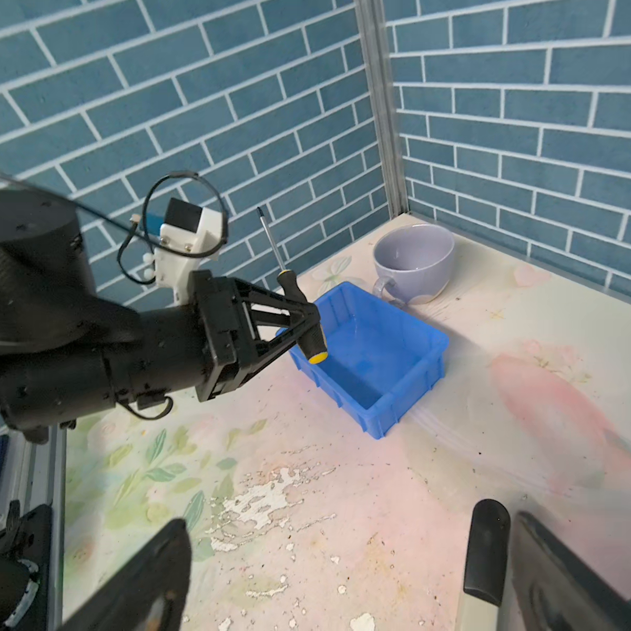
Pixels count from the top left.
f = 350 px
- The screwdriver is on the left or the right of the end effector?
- Left.
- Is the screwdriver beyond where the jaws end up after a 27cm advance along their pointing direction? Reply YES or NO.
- NO.
